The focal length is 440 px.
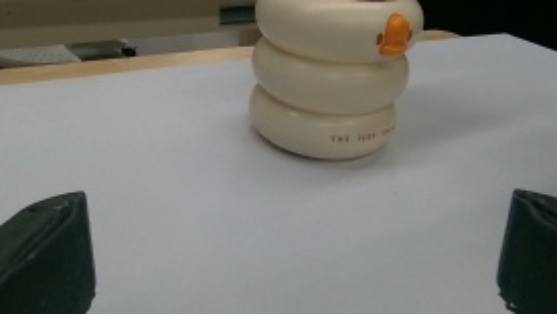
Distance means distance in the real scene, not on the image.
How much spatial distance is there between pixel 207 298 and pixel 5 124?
0.21 meters

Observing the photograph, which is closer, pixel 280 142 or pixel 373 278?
pixel 373 278

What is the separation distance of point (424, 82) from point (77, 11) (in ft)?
3.89

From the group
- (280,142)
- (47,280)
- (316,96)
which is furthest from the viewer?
(280,142)

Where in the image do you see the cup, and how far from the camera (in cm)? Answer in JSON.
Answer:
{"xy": [335, 69], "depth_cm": 26.1}

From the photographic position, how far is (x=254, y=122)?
0.30 metres

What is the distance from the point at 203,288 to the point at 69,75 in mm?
302

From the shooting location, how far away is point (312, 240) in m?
0.23

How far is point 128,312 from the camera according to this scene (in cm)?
17.5

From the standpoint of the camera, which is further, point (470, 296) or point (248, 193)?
point (248, 193)

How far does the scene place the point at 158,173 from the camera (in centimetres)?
26.5

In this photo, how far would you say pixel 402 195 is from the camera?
269 mm

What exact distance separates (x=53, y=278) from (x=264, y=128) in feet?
0.76

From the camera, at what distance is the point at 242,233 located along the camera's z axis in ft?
0.74

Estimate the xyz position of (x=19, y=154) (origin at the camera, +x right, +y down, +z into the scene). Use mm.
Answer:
(-164, -1, 267)

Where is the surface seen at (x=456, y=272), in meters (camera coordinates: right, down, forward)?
(0.086, 0.056, 0.217)

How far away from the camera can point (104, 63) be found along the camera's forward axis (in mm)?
446

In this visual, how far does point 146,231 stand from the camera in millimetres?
218
